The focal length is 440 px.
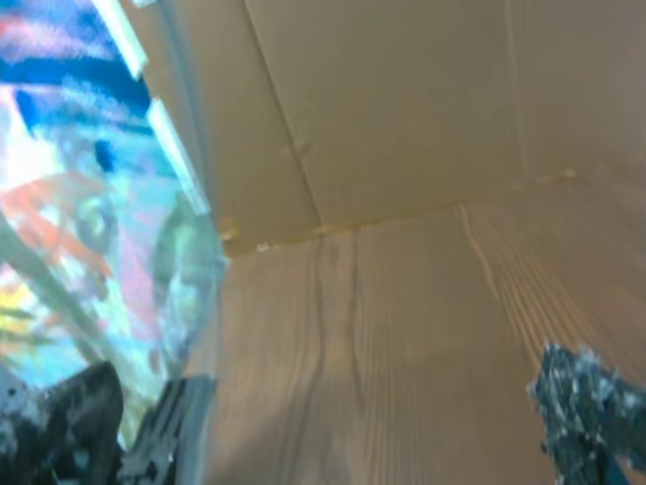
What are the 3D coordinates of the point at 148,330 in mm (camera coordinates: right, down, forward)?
(-412, 208, 1025)

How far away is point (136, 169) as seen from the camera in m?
0.84

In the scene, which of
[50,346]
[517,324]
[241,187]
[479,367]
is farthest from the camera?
[50,346]

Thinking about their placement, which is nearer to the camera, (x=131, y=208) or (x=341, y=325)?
(x=341, y=325)

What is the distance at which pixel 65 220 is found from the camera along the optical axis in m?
0.91

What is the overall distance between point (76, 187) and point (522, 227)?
2.736ft

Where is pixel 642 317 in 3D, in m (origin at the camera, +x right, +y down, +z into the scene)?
(0.347, 0.081, 0.475)

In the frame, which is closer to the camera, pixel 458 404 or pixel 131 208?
pixel 458 404

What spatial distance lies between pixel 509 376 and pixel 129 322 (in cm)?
86.0

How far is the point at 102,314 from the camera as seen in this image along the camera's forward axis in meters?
1.02

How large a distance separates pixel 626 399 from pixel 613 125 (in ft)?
2.67

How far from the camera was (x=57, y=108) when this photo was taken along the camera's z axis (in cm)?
78.6

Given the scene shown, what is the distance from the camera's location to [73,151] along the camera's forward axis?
82.7 cm

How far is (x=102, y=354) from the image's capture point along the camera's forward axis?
107.1 centimetres

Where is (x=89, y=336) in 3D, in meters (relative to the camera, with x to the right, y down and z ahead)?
(-0.569, 0.228, 1.050)

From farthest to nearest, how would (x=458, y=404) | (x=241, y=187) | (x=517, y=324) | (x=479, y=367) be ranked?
(x=241, y=187)
(x=517, y=324)
(x=479, y=367)
(x=458, y=404)

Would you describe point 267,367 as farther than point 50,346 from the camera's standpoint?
No

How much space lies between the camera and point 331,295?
0.68 m

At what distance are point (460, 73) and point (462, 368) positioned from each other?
472mm

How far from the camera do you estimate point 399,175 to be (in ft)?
2.61

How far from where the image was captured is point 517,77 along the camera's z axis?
2.304ft

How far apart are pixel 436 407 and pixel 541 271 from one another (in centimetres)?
25.7

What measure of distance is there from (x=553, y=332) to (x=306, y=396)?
0.961 feet
